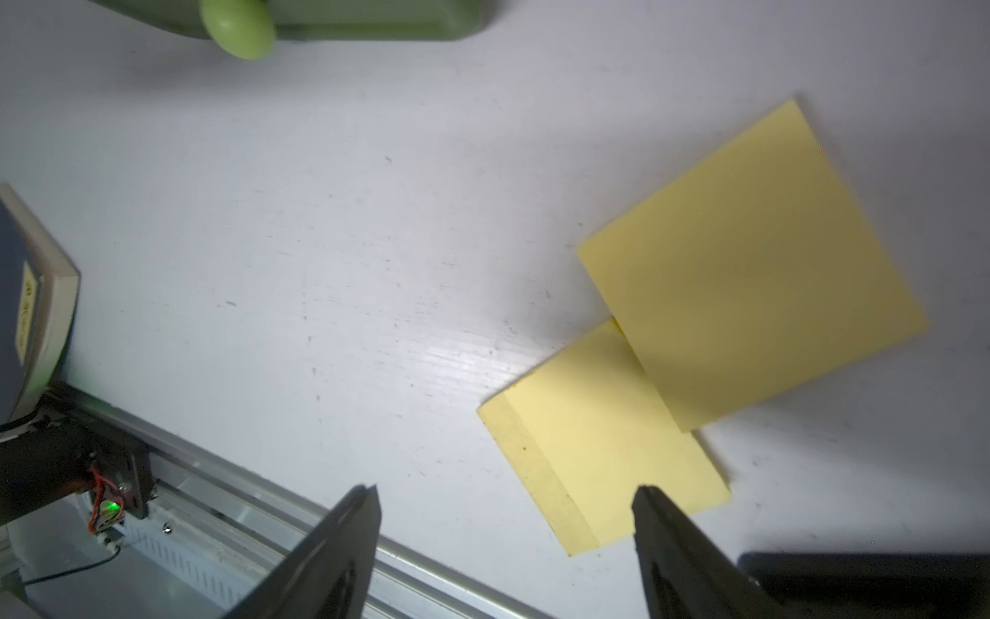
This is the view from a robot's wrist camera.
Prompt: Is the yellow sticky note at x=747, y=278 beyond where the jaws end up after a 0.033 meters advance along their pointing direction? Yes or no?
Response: Yes.

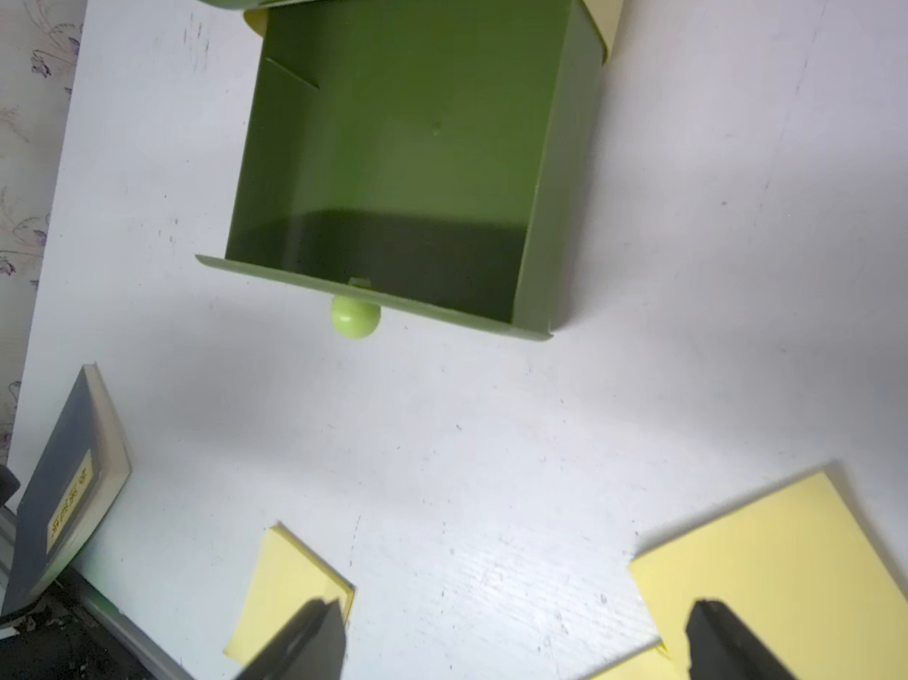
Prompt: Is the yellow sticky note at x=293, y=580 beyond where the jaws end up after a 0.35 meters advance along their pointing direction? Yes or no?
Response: No.

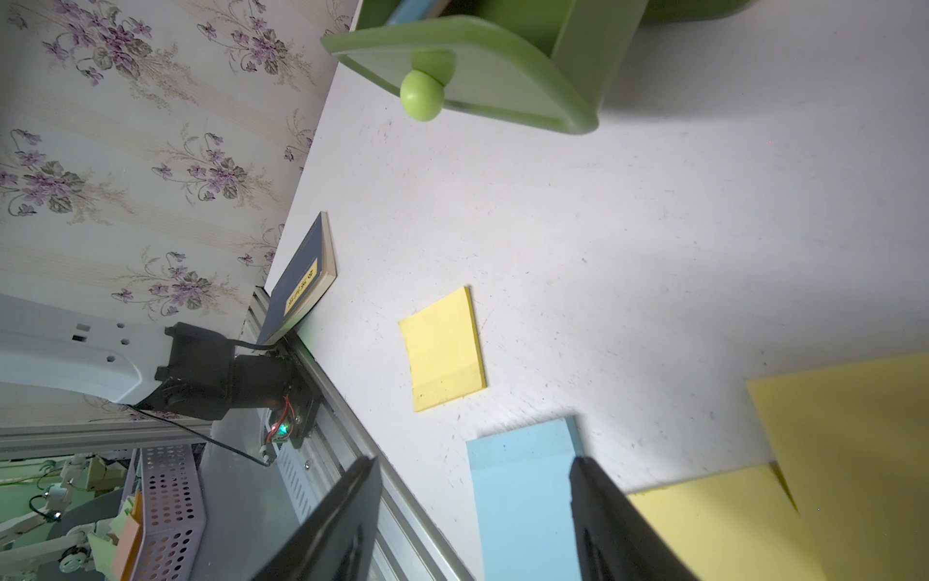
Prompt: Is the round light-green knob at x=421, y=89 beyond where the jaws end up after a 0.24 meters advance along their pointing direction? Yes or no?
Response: No.

